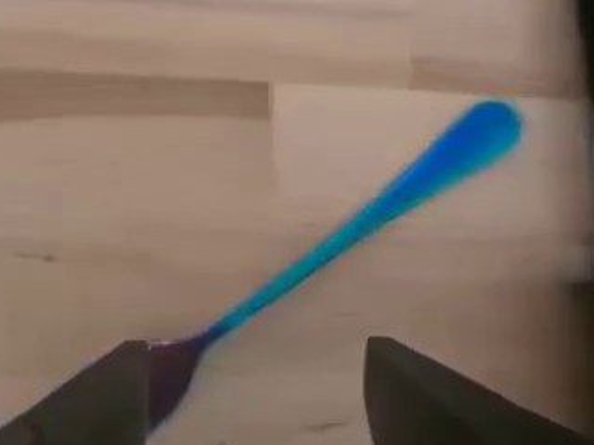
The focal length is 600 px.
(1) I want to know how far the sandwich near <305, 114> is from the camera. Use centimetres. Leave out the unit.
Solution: not visible
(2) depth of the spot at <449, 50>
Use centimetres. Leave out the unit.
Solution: 24.6
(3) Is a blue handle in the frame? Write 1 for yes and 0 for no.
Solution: 1
